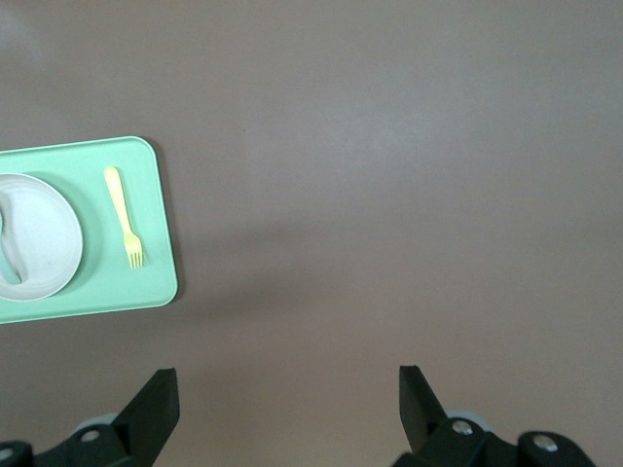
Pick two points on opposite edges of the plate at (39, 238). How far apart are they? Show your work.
Actual size ≈ 18.4 cm
Edges: (41, 181), (41, 298)
Size in pixels = 298 - 181 = 117 px
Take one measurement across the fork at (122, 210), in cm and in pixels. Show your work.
Actual size ≈ 15.9 cm
Edges: (110, 166), (139, 266)
Size in pixels = √((139 - 110)² + (266 - 166)²) = 104 px
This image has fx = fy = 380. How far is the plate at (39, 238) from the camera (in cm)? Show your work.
Distance = focal length · actual size / size in pixels = 380 · 18.4 / 117 = 59.8 cm
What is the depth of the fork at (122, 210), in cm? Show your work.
Distance = focal length · actual size / size in pixels = 380 · 15.9 / 104 = 58.1 cm
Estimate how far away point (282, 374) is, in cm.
62.1
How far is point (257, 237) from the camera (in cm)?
59.0
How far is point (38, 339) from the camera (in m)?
0.61
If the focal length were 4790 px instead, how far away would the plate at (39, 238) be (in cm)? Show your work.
Distance = focal length · actual size / size in pixels = 4790 · 18.4 / 117 = 753.3 cm
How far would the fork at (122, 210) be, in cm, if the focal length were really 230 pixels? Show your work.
Distance = focal length · actual size / size in pixels = 230 · 15.9 / 104 = 35.2 cm
